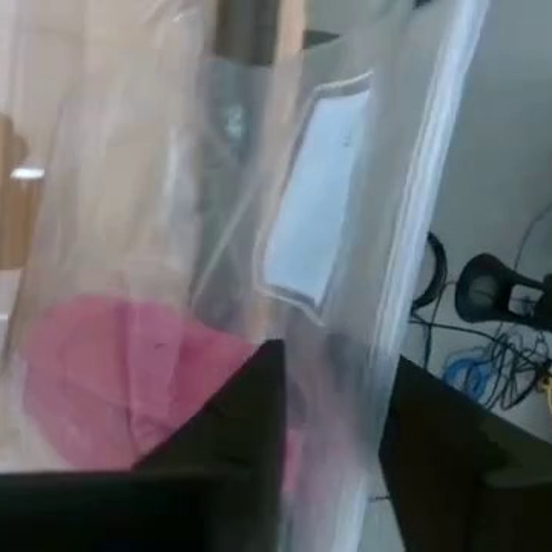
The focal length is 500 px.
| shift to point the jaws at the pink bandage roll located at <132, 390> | 0.062 m to the left, 0.042 m down. |
